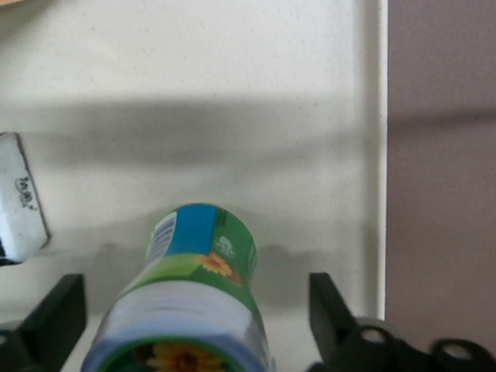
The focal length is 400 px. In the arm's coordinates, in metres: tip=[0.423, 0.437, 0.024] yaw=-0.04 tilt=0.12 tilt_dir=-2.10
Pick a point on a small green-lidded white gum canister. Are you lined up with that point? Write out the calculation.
Small green-lidded white gum canister: at (183, 327)
Going straight down, the gripper lands at: (200, 278)
Gap right in the image ≈ 0.001 m
Gap up in the image ≈ 0.016 m (measured parallel to the ground, though from here the point appears below the landing spot)
Image right, in the arm's axes = (cos(yaw), sin(yaw)) = (cos(-0.04), sin(-0.04)) = (0.999, -0.040)
Image up, in the arm's axes = (-sin(yaw), cos(yaw)) = (0.040, 0.999)
Move = gap right × image right + gap up × image up = 0.001 × (0.999, -0.040) + 0.016 × (0.040, 0.999) = (0.002, 0.016) m
New position = tip + move = (0.423, 0.437) + (0.002, 0.016) = (0.425, 0.453) m
Length of the move = √(0.002² + 0.016²) = 0.016 m
Lined up (within 0.02 m)? 0.016 < 0.02, so yes
